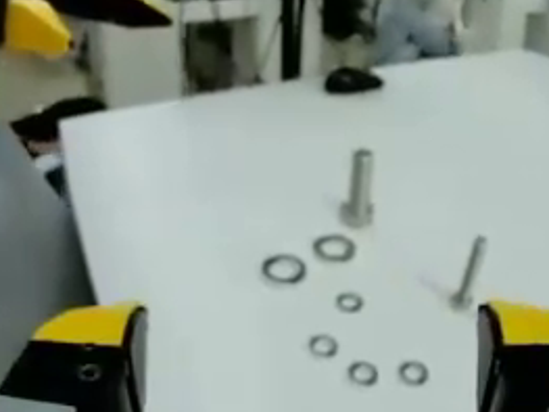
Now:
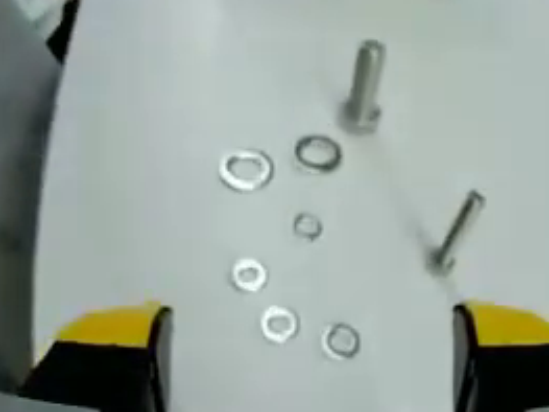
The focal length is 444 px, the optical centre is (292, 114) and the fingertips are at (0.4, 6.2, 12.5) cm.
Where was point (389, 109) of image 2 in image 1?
[380, 203]
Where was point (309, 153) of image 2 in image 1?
[328, 249]
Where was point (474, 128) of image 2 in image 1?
[452, 203]
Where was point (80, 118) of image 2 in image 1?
[111, 250]
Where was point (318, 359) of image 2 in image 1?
[397, 391]
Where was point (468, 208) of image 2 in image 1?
[476, 252]
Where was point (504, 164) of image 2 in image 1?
[484, 223]
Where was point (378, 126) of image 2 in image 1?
[374, 217]
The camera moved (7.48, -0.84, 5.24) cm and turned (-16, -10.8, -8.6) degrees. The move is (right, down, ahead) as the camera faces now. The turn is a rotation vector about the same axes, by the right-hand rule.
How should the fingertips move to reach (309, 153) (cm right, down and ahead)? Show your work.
Same point in image 1: (328, 249)
Lens distortion: small
Corrected for the turn = (328, 249) rotated by (16, 10.8, 8.6) degrees = (400, 133)
Shift in x = 400 - 309 = 91 px
Pixels from centre = 400 - 292 = 108 px
Depth = (focal length * move right - pixels from centre * move ahead) / shift = (444 * 7.48 - 108 * 5.24) / 91 = (3321.12 - 565.92) / 91 = 2755.2 / 91 = 30.3 cm
Right of the camera = (x - centre x) * depth / focal length = (309 - 292) * 30.3 / 444 = 1.2 cm
Down from the camera = (y - centre y) * depth / focal length = (153 - 114) * 30.3 / 444 = 2.7 cm
Offset = (right, down, depth) - fingertips = (1.2, 2.7, 30.3) - (0.4, 6.2, 12.5) = (0.8, -3.5, 17.8) cm
Between the fingers? no
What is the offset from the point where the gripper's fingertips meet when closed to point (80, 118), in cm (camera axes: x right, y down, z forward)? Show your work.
Same point in image 1: (111, 250)
Lens distortion: significant, but it mostly cancels in the depth
Corrected for the turn = (111, 250) rotated by (16, 10.8, 8.6) degrees = (200, 99)
Shift in x = 200 - 80 = 120 px
Pixels from centre = 200 - 292 = -92 px
Depth = (focal length * move right - pixels from centre * move ahead) / shift = (444 * 7.48 - (-92) * 5.24) / 120 = (3321.12 - (-482.08)) / 120 = 3803.2 / 120 = 31.7 cm
Right of the camera ≈ -16.5 cm
Down from the camera ≈ 0.3 cm
Offset = (right, down, depth) - fingertips = (-16.5, 0.3, 31.7) - (0.4, 6.2, 12.5) = (-16.9, -5.9, 19.2) cm
Between the fingers? no
